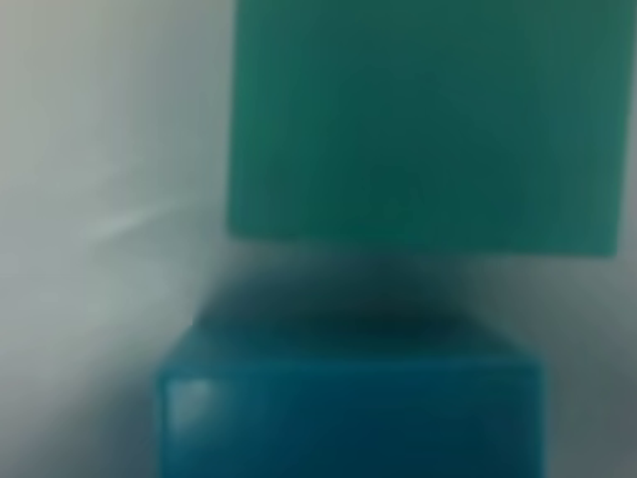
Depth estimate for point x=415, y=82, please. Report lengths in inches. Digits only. 4.0
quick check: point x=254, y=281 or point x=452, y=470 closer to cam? point x=452, y=470
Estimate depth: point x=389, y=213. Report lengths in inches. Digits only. 4.1
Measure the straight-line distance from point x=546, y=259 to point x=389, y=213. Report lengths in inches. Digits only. 1.6
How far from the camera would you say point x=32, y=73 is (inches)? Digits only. 5.3
